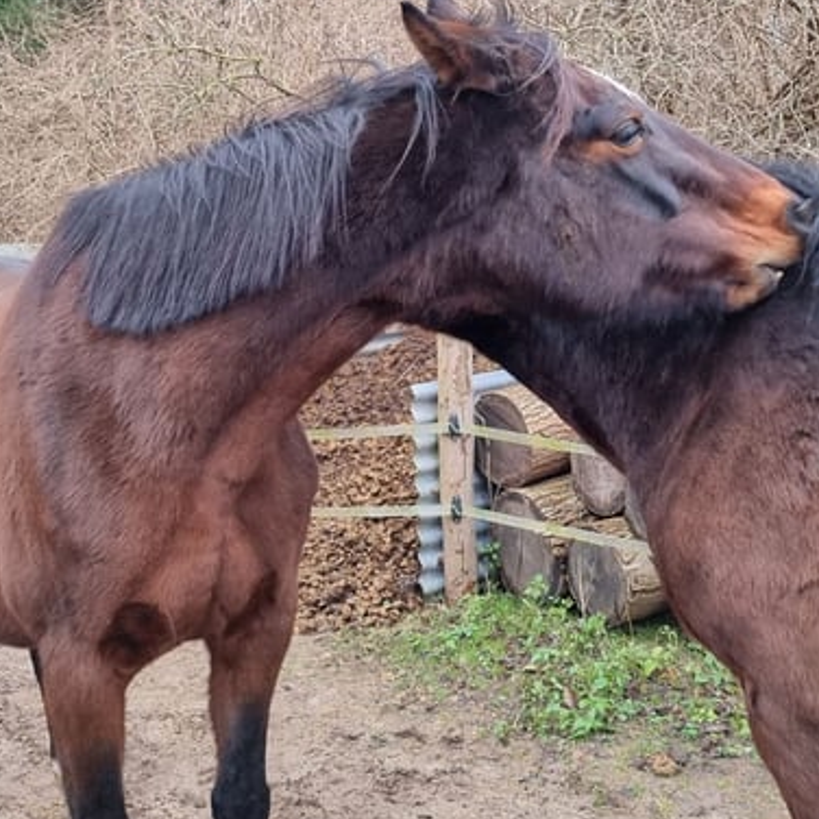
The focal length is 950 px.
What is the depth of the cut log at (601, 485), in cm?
452.0
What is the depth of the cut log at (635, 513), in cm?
436.7
